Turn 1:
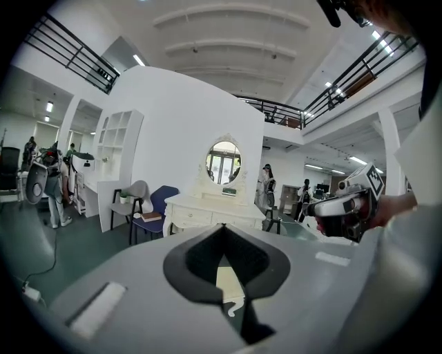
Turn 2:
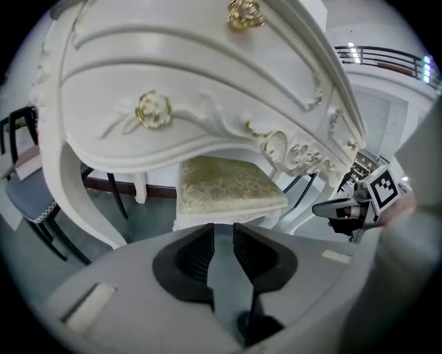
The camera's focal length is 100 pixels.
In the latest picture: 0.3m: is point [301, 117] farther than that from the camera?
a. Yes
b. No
b
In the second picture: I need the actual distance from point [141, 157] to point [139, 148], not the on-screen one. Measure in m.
0.01m
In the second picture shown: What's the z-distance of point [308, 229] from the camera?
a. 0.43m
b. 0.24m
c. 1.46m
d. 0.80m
d
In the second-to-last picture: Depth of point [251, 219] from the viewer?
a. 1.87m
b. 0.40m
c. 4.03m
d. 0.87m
d
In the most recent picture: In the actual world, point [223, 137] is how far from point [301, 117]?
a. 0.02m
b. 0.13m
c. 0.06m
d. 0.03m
b
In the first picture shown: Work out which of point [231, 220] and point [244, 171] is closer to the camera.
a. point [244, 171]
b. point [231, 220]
b
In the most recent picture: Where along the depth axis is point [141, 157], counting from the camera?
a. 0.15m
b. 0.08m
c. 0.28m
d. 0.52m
b
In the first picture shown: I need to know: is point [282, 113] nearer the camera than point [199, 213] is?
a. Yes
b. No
b
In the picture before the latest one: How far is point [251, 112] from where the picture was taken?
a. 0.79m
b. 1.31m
b
